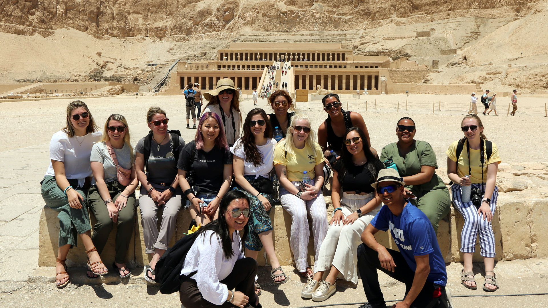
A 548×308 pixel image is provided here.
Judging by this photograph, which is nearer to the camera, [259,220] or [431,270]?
[431,270]

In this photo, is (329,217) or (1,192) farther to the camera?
(1,192)

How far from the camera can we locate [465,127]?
4.59 meters

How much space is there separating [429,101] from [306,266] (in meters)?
28.2

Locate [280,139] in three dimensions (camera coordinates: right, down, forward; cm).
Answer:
(8, -18, 530)

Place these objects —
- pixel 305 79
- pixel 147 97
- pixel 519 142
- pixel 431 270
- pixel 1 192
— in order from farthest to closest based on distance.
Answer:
1. pixel 305 79
2. pixel 147 97
3. pixel 519 142
4. pixel 1 192
5. pixel 431 270

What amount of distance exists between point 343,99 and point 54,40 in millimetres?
66131

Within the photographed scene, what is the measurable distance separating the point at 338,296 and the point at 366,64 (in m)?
55.4

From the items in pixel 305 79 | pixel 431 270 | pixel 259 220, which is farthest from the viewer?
pixel 305 79

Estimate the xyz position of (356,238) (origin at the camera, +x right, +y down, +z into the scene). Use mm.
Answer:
(836, 856, 4230)

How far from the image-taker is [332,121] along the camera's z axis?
5328 millimetres

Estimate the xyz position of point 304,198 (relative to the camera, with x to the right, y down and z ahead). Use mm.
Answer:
(330, 483, 4496)

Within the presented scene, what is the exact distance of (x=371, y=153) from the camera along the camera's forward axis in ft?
15.0

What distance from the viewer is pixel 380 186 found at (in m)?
3.40

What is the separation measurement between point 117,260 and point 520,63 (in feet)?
147

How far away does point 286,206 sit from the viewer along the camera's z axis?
448 centimetres

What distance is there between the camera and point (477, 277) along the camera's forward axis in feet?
14.4

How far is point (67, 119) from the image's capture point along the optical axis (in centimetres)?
462

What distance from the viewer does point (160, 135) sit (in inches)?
183

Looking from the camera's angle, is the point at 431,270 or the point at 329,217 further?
the point at 329,217

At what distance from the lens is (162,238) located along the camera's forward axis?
14.0ft

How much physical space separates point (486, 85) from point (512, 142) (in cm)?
2764

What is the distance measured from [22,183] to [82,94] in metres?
38.9
